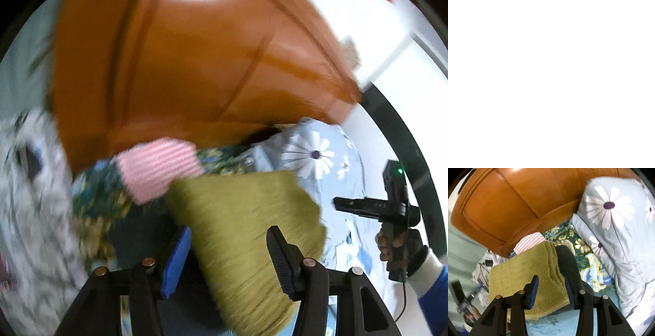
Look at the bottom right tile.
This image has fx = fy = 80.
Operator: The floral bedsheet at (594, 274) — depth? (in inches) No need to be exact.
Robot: 13
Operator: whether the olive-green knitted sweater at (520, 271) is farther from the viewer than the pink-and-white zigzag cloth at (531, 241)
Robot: no
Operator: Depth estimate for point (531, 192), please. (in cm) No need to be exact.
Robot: 23
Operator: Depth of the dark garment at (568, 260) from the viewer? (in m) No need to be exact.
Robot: 0.21
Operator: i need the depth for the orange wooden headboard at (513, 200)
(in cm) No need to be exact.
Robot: 24
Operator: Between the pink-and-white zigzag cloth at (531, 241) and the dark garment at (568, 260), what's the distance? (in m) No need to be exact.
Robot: 0.32
